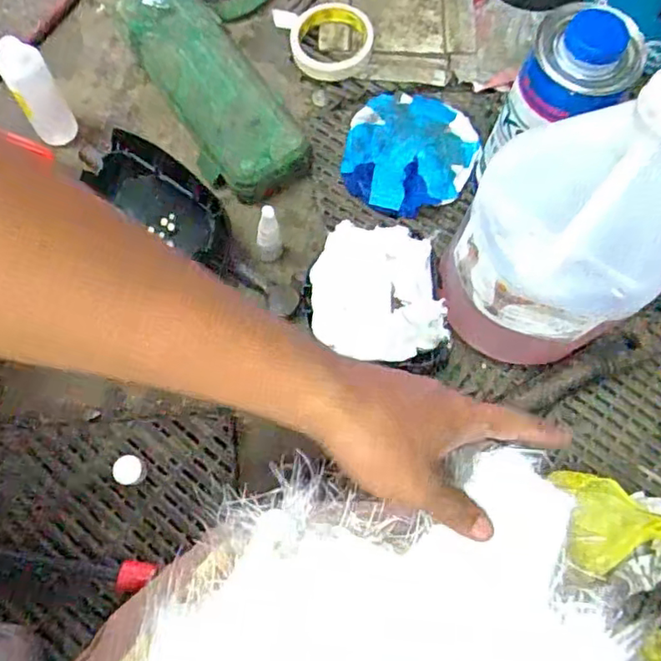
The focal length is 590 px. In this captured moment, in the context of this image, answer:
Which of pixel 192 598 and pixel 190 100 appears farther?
pixel 190 100

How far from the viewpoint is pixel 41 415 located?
56.0cm

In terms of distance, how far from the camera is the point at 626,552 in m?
0.488

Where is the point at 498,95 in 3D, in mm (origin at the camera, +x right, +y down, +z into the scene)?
(190, -266, 667)

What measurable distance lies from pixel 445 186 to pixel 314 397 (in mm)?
405

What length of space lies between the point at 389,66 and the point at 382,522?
0.529 meters

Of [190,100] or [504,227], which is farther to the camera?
[190,100]

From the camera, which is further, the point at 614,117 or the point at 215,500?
the point at 215,500

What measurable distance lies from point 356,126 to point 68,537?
0.498m

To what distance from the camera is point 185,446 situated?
21.32 inches

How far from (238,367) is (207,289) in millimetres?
39

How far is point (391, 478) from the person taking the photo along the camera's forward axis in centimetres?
31.9

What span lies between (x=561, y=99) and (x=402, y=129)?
0.679ft

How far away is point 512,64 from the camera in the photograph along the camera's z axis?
2.114ft

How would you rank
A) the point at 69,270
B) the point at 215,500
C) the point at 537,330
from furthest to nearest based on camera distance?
the point at 215,500
the point at 537,330
the point at 69,270

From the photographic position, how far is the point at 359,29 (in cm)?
67.8

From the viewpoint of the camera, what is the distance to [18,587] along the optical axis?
0.504 metres

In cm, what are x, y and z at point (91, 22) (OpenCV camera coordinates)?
(-29.1, -37.4, 71.8)

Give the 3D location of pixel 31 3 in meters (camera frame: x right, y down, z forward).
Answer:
(-0.358, -0.391, 0.706)

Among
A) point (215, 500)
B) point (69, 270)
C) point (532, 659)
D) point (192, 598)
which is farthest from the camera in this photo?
point (215, 500)

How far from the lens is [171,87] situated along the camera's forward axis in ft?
2.188

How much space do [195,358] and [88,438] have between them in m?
0.329

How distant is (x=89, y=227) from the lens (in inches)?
9.57
